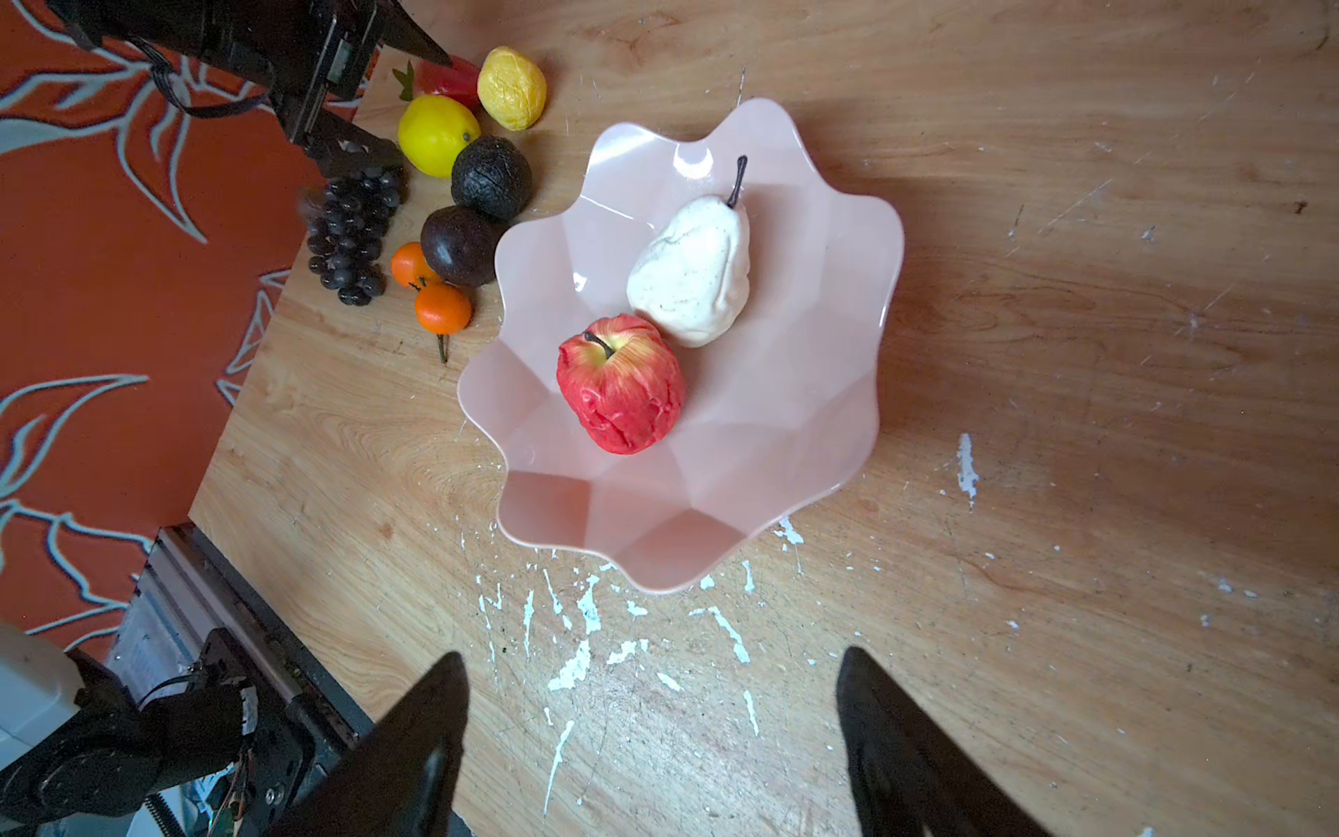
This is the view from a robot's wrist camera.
> Which one is physically more compact, the pink scalloped bowl at pixel (x=769, y=440) or the small yellow fruit at pixel (x=513, y=88)?
the small yellow fruit
> Where is the pink scalloped bowl at pixel (x=769, y=440) relative to the yellow lemon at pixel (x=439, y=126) in the image, left or right?
right
> left or right: which way does the small orange at pixel (x=411, y=271) go to reach the pink scalloped bowl at pixel (x=769, y=440)?
right
> Judging by the image, which way, down or up, should the small orange at pixel (x=411, y=271) go to reach the small yellow fruit at pixel (x=513, y=88)?
up
> In camera depth, does carrying the red apple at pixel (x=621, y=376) to the yellow lemon take it farther from the lens or closer to the lens?
farther
> Is the yellow lemon supposed to come closer to the camera or go farther from the camera to get to the pink scalloped bowl at pixel (x=769, y=440)?
closer
> Direction in the image for moving the pink scalloped bowl at pixel (x=769, y=440) to the small yellow fruit at pixel (x=513, y=88)? Answer up or down.
up
> Going by the photo, to move the red apple to where the small orange at pixel (x=411, y=271) is, would you go right or left?
left
